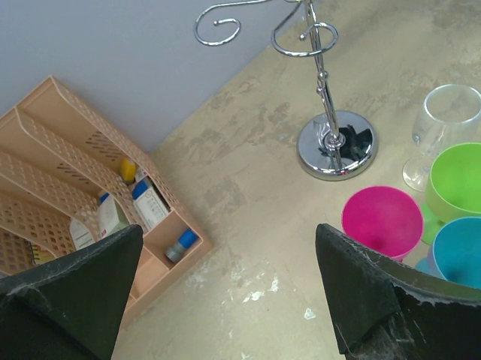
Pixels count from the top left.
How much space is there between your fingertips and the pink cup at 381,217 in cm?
30.1

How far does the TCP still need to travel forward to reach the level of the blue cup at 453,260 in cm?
8.5

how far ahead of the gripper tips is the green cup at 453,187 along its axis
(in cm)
16.5

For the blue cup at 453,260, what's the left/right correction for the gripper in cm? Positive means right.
26.6

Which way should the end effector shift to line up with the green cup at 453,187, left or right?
right

